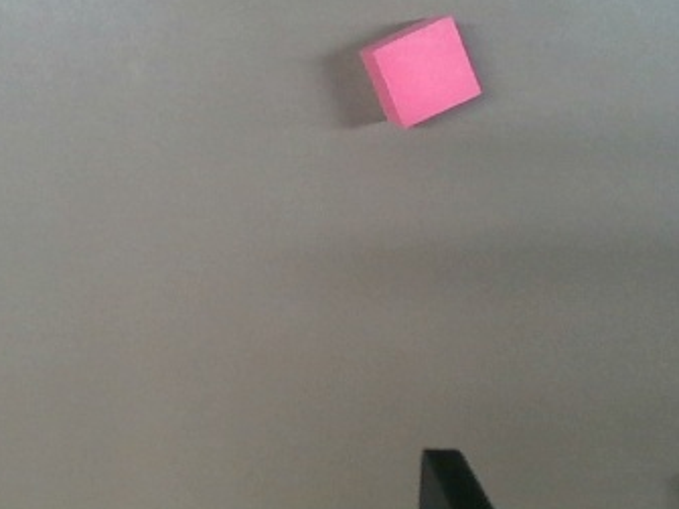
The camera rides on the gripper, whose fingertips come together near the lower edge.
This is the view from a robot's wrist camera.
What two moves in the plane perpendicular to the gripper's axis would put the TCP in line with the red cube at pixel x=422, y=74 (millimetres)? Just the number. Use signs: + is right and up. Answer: [137, 112]
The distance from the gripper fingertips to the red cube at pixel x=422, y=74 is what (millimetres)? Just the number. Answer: 431
